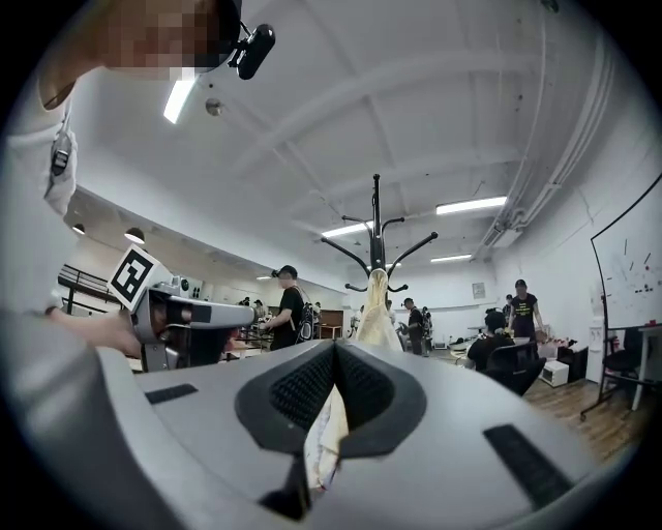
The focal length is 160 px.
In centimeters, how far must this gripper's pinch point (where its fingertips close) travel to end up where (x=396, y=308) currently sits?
585.7

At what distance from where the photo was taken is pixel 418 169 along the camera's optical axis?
7.777 ft

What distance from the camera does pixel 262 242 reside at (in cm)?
321.6

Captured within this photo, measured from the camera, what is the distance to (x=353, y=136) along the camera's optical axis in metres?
2.03

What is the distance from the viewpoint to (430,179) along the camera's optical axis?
8.227ft

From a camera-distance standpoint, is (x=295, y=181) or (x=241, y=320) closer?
(x=241, y=320)

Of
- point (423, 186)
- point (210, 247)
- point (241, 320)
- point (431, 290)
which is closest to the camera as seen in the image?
point (241, 320)

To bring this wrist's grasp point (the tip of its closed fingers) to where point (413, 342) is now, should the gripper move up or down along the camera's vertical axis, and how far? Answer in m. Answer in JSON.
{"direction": "down", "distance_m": 1.578}

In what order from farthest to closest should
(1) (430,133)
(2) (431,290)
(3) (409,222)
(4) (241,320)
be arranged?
(2) (431,290) → (3) (409,222) → (1) (430,133) → (4) (241,320)

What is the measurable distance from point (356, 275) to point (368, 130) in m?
4.92

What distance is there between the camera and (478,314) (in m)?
4.01

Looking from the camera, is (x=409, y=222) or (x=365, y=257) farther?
(x=365, y=257)

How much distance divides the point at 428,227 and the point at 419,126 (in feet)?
8.30

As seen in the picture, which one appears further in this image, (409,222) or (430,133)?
(409,222)

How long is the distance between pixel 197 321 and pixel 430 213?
3.96 meters

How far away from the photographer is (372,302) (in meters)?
0.36

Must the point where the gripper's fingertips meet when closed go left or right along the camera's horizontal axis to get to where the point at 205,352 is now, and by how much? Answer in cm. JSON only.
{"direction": "left", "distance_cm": 15.8}

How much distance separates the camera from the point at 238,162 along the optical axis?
91.34 inches

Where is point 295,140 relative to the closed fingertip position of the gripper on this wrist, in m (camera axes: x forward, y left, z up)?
(2.005, 0.671, 2.045)

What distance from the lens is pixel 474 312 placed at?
411.6 centimetres

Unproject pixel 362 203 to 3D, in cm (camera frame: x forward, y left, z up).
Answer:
(333.7, -56.7, 133.0)

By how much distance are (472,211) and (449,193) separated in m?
0.81

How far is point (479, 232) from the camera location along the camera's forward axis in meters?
3.44

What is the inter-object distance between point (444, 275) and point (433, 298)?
87.8cm

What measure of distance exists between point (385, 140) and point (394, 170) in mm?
602

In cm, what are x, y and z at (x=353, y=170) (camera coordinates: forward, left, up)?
(260.9, -29.5, 169.7)

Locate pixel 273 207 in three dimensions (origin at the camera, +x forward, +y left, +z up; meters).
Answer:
(3.518, 1.538, 1.345)
